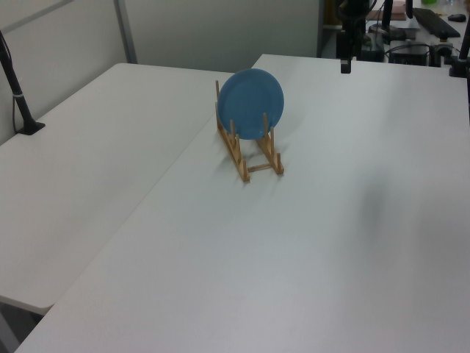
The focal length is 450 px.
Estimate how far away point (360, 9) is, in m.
0.935
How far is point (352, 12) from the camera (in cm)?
93.6
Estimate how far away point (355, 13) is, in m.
0.938
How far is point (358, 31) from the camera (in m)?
0.972
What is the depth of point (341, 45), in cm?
95.3
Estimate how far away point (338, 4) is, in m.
0.943
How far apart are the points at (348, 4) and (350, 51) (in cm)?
9.6
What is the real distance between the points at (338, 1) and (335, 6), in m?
0.016
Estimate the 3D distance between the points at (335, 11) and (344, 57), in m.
0.100
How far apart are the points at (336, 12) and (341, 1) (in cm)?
3.2
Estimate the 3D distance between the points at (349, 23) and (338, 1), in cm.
5.0
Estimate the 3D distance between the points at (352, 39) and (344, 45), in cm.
4.3
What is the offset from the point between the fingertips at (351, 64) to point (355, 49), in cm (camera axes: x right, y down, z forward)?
1.5, -4.0, 1.9
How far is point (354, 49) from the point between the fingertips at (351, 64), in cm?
4.7
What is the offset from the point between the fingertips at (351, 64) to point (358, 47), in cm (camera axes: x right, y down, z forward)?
2.1, -4.3, 1.3
